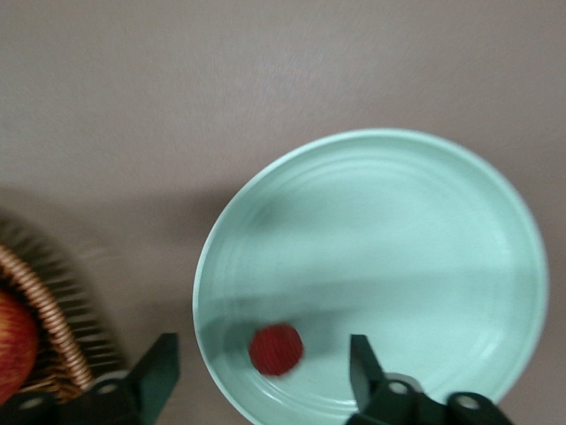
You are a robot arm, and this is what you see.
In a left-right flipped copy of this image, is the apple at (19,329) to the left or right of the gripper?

right

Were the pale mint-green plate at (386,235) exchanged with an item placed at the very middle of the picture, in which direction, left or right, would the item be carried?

right

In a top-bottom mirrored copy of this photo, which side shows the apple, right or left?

left

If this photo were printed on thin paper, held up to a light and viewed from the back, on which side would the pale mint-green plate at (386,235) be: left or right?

left

